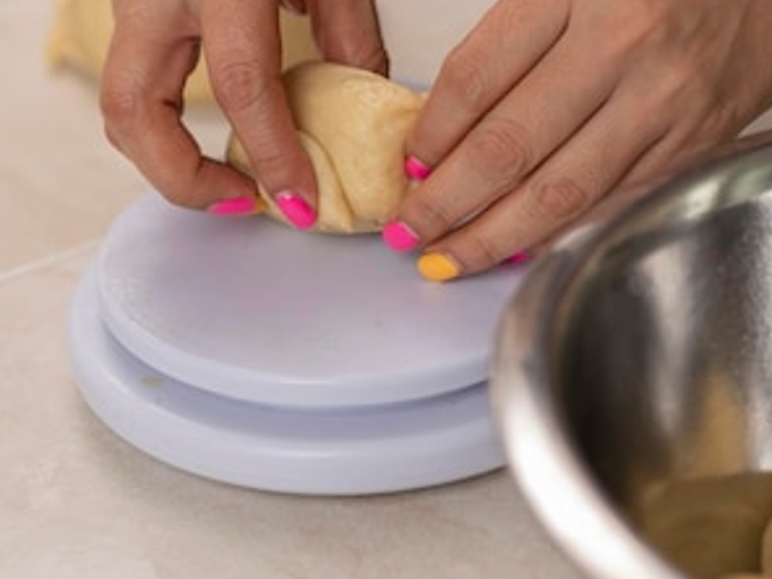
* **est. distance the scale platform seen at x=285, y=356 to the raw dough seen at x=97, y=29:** 269 mm
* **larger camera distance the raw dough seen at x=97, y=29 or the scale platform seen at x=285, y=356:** The raw dough
